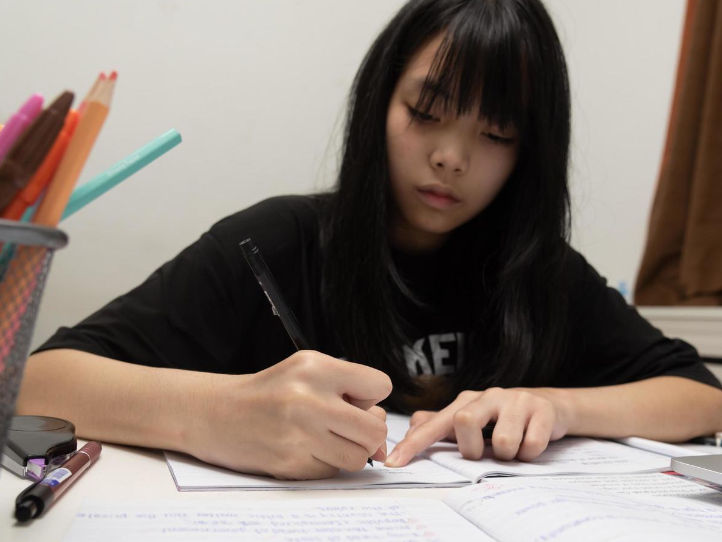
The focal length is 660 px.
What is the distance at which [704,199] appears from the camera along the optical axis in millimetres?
1610

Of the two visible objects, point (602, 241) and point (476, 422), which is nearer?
point (476, 422)

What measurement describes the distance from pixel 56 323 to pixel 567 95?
103 cm

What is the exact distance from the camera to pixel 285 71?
1.46 m

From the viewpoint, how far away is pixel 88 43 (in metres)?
1.30

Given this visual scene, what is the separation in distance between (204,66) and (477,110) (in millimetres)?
790

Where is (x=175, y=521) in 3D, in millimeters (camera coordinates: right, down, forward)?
(-95, 128, 341)

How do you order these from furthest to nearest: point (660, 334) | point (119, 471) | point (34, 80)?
point (34, 80)
point (660, 334)
point (119, 471)

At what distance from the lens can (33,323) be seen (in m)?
0.28

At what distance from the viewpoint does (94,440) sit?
1.83 feet

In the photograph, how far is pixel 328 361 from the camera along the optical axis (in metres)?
0.44

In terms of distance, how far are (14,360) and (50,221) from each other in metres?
0.06

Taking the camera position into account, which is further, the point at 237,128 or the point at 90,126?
the point at 237,128

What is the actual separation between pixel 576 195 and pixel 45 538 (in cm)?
168

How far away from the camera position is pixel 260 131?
144 cm

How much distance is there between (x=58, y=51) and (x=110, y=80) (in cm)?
117

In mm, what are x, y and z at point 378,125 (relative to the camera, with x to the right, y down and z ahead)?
(22, -187, 842)

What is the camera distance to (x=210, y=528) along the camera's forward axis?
33 cm

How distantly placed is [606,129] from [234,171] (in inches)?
42.7

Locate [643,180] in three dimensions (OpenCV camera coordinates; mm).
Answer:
(806, -257, 1847)

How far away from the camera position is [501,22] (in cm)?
79

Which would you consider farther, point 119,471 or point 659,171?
point 659,171

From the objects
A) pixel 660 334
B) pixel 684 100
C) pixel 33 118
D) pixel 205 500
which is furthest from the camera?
pixel 684 100
